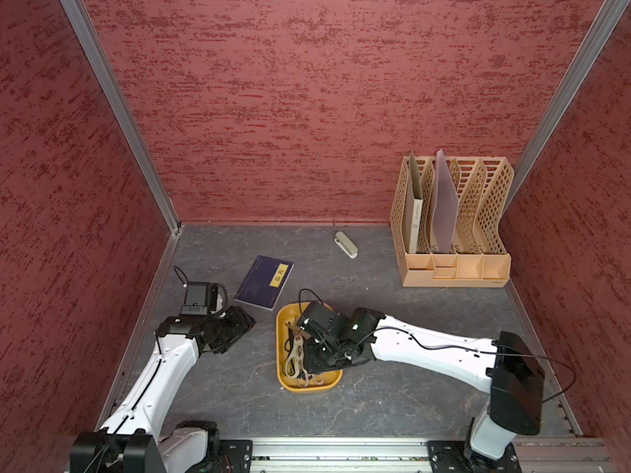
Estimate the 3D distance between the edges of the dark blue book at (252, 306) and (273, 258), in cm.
18.5
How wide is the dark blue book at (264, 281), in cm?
13.2
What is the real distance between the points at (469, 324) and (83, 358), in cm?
103.8
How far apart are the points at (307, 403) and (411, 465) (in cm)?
27.6
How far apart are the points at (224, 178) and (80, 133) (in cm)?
42.1
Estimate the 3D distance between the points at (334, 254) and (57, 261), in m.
0.76
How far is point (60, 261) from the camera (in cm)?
71.9
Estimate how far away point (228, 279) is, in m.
1.07
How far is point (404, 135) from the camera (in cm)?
98.9
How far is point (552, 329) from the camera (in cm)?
94.7
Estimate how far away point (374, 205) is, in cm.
120.8
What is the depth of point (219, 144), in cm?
101.3
